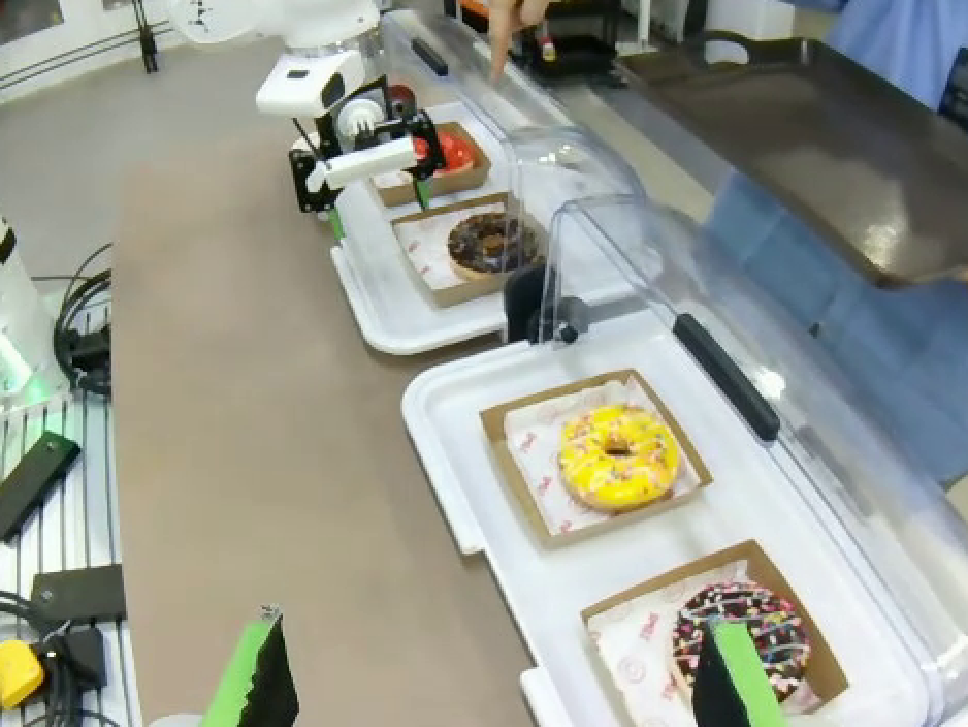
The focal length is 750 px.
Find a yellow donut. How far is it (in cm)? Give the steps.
Location: (618, 451)
Endpoints: (560, 458), (678, 458)
Apparent size = 678 - 560 = 118 px
Actual size ≈ 9.0 cm
Depth = focal length * actual size / apparent size = 750 * 9.0 / 118 = 57.2 cm
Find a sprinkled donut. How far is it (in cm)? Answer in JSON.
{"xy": [746, 602], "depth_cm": 45.7}
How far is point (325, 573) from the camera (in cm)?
54.0
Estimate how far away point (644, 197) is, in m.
0.53
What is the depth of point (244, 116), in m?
2.97
